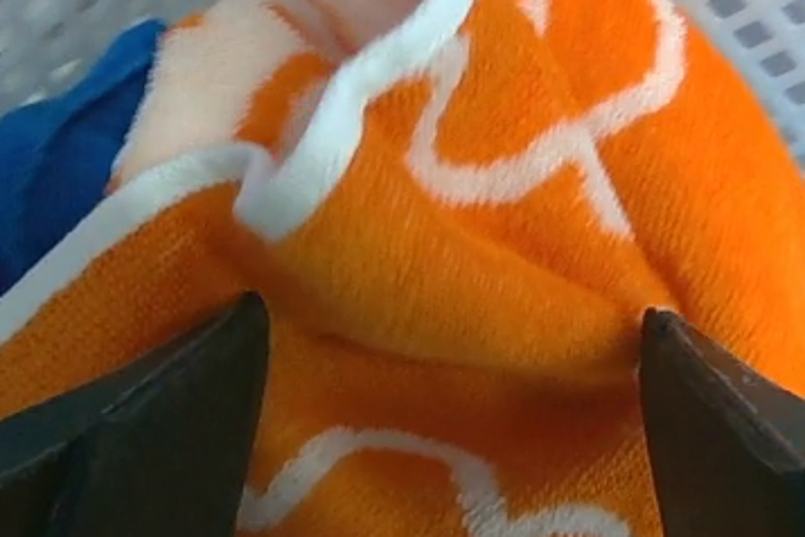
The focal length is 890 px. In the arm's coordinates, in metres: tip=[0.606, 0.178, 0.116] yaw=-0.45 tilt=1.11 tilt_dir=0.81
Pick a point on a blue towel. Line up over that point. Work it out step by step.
Blue towel: pixel (39, 159)
Spot straight below the gripper: (451, 324)
Error right in the image ≈ -0.063 m
Error up in the image ≈ 0.026 m
Image right, in the arm's axes = (cos(yaw), sin(yaw)) = (cos(-0.45), sin(-0.45)) = (0.900, -0.435)
Image up, in the arm's axes = (-sin(yaw), cos(yaw)) = (0.435, 0.900)
Move = error right × image right + error up × image up = -0.063 × (0.900, -0.435) + 0.026 × (0.435, 0.900) = (-0.045, 0.051) m
Goal = tip + move = (0.606, 0.178) + (-0.045, 0.051) = (0.561, 0.229) m
Distance to move = √((-0.045)² + 0.051²) = 0.068 m
Lined up before moving (within 0.02 m)? 0.068 ≥ 0.02, so no
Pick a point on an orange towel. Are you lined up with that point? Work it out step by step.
Orange towel: pixel (490, 125)
Spot straight below the gripper: (451, 324)
Error right in the image ≈ -0.004 m
Error up in the image ≈ 0.030 m
Image right, in the arm's axes = (cos(yaw), sin(yaw)) = (cos(-0.45), sin(-0.45)) = (0.900, -0.435)
Image up, in the arm's axes = (-sin(yaw), cos(yaw)) = (0.435, 0.900)
Move = error right × image right + error up × image up = -0.004 × (0.900, -0.435) + 0.030 × (0.435, 0.900) = (0.009, 0.029) m
Goal = tip + move = (0.606, 0.178) + (0.009, 0.029) = (0.615, 0.207) m
Distance to move = √(0.009² + 0.029²) = 0.030 m
Lined up (within 0.02 m)? 0.030 ≥ 0.02, so no
